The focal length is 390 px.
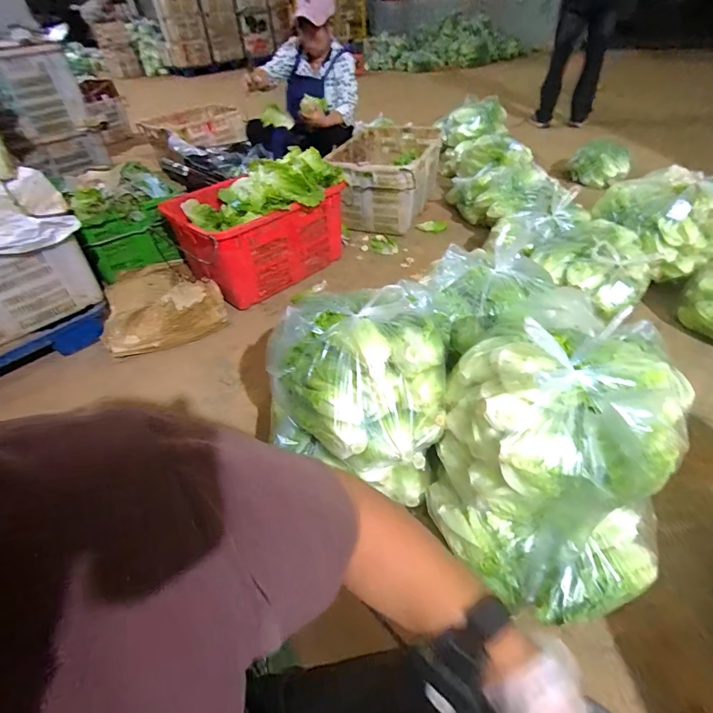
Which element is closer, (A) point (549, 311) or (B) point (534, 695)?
(B) point (534, 695)

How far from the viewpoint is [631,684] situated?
69.3 cm

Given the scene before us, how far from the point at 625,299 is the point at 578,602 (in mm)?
990

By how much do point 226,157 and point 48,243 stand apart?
1.270 metres

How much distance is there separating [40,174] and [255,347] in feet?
3.174

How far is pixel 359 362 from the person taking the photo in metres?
0.778

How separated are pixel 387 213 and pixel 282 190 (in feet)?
2.058

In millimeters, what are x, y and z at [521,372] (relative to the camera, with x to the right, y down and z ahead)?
(286, 27, 675)

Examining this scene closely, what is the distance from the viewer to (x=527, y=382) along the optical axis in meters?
0.675

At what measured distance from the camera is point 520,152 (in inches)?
80.98

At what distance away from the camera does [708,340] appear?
1304 millimetres

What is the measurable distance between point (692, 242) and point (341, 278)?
1309mm

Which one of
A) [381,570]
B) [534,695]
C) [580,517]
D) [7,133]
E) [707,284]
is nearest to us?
[534,695]

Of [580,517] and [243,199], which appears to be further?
[243,199]

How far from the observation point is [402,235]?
2066 millimetres

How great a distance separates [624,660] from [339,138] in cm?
224.4

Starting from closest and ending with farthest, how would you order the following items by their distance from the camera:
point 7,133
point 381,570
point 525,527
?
point 381,570 < point 525,527 < point 7,133

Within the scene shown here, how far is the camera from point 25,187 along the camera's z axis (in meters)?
1.343

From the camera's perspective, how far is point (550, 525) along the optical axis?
0.689 m

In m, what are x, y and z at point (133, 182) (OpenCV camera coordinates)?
(-0.960, -0.748, 1.681)

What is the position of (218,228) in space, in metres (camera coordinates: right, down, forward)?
(-0.560, -0.520, 1.582)

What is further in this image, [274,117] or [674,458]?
[274,117]

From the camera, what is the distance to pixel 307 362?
838 mm
